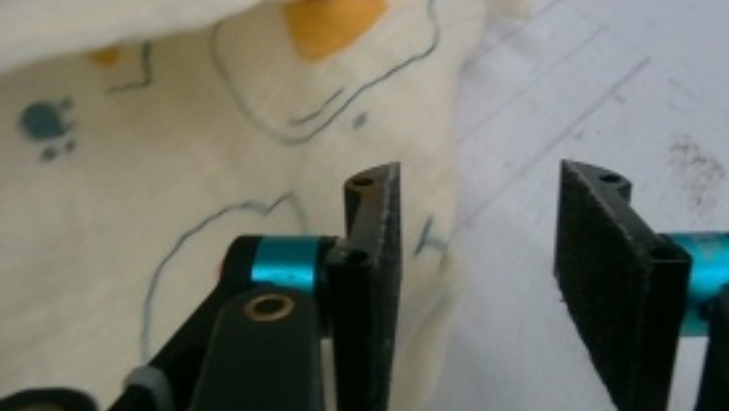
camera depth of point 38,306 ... 12.6 centimetres
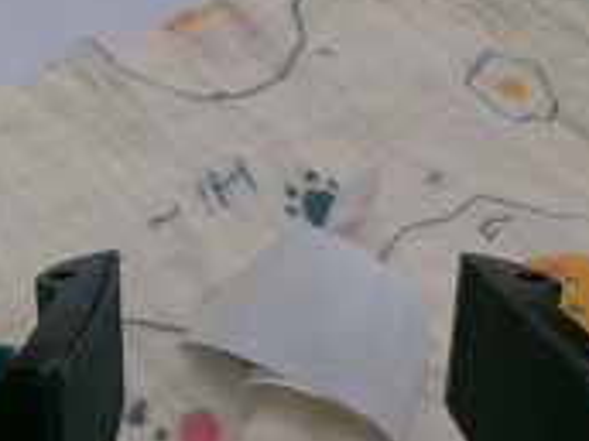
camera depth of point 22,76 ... 18.9 centimetres
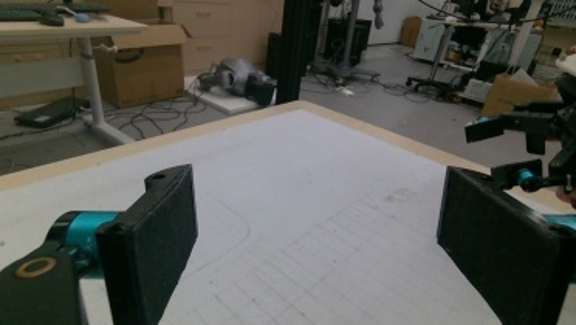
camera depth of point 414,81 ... 366.5 centimetres
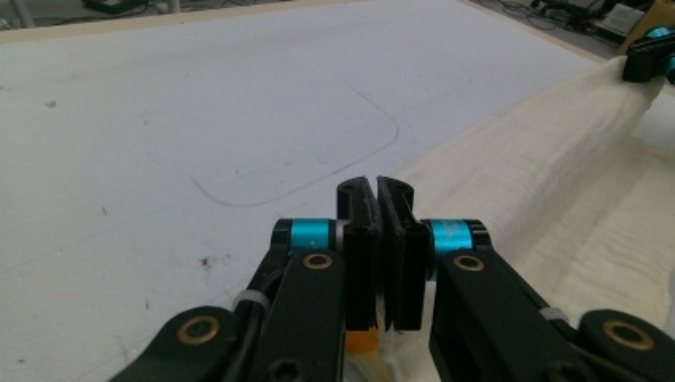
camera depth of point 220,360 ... 5.0 centimetres
